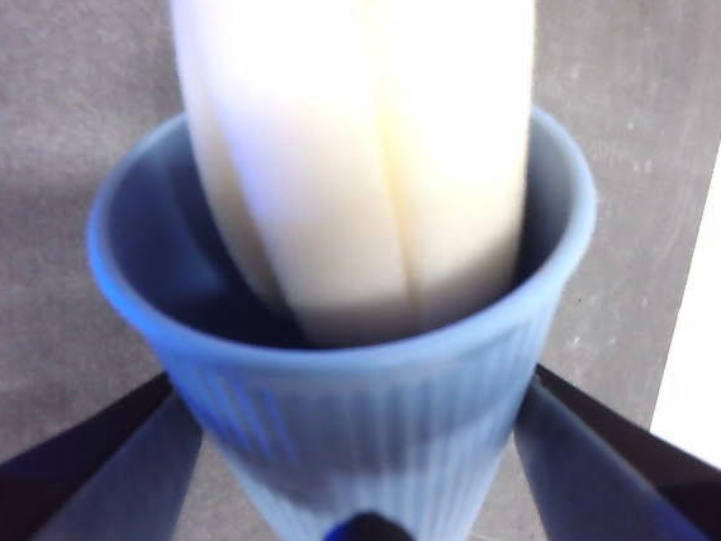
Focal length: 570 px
line length the surface at (668, 84) to the surface at (169, 160): 490 mm
greater camera distance (the surface at (188, 392), the surface at (668, 84)): the surface at (668, 84)
lens-to-surface at (161, 86) distance: 179 mm
the surface at (278, 23) range from camera: 65 mm
the surface at (603, 112) range from camera: 403 mm
